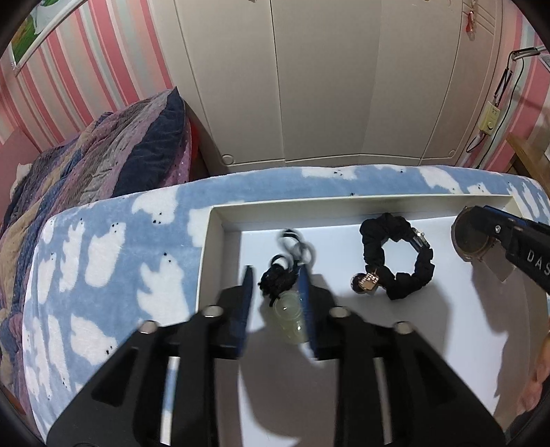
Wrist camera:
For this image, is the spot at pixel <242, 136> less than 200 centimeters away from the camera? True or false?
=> True
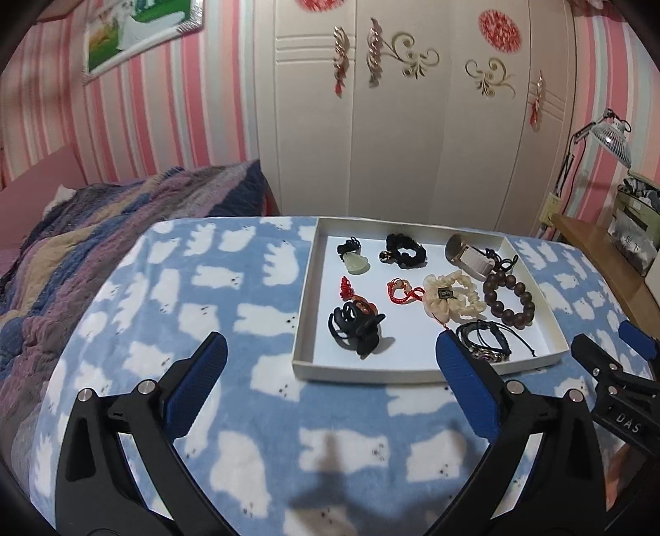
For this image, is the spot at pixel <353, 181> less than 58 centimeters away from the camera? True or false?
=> False
